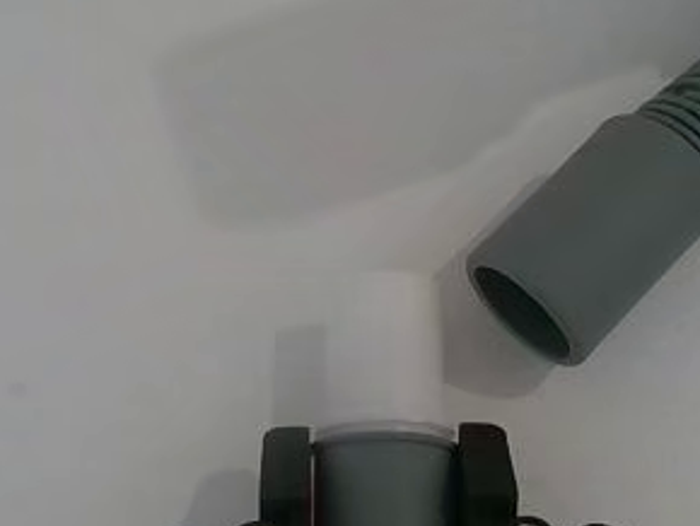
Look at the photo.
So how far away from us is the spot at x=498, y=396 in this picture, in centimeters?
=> 14 centimeters or so.
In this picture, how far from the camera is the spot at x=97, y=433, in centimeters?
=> The camera is 13 centimeters from the spot at x=97, y=433.
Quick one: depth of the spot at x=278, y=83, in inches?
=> The camera is 6 inches from the spot at x=278, y=83.
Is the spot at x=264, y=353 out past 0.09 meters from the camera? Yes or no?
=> Yes.
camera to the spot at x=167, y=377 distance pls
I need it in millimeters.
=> It's about 136 millimeters away.
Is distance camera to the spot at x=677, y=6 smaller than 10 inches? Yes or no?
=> Yes.
